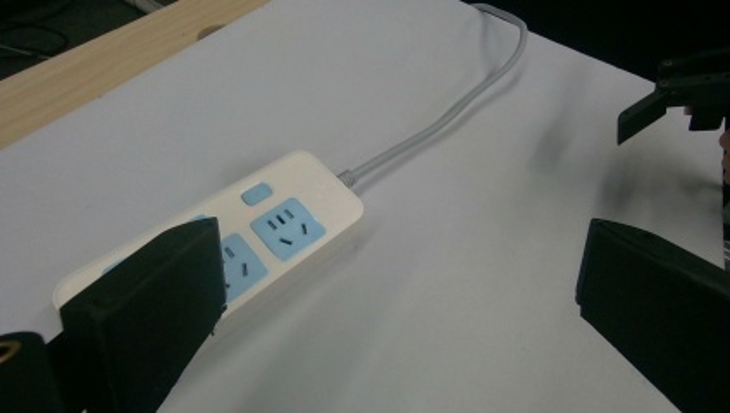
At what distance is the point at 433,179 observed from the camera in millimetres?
305

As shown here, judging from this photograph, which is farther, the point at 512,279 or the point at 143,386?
the point at 512,279

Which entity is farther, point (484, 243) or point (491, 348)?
point (484, 243)

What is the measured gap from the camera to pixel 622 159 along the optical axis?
35.4 cm

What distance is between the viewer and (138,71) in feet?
1.179

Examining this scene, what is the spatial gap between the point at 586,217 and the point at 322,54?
28.6 cm

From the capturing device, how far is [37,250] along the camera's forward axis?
0.228 meters

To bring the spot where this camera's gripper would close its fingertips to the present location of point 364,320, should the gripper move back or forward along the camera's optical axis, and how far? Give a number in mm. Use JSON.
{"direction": "forward", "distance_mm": 119}

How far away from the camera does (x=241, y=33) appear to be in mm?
377

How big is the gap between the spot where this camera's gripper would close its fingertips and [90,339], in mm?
79

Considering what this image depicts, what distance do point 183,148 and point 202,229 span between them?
9.39 inches

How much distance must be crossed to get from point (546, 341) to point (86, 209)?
31.7 cm

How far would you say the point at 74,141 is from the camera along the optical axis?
276 millimetres

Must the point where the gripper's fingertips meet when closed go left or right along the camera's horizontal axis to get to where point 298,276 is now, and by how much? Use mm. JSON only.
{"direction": "left", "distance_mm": 51}

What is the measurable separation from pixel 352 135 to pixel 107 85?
23.5cm

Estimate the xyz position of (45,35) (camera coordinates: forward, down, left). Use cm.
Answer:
(138.1, -63.9, 118.8)

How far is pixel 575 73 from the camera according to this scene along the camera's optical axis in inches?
16.64

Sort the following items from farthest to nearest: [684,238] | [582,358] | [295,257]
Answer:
[684,238]
[582,358]
[295,257]

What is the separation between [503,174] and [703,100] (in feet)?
0.458

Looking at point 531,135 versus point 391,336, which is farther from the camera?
point 531,135

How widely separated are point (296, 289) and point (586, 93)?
37.4cm

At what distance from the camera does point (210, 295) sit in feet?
0.262

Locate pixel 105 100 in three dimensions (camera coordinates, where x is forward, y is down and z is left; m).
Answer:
(0.303, -0.087, 0.212)

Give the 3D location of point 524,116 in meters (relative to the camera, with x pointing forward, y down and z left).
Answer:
(0.368, -0.090, -0.157)

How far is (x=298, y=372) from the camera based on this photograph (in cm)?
21.1

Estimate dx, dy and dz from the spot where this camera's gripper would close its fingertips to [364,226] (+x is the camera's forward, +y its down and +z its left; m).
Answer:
(0.158, 0.007, 0.010)

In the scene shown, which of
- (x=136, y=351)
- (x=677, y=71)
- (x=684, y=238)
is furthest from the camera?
(x=684, y=238)
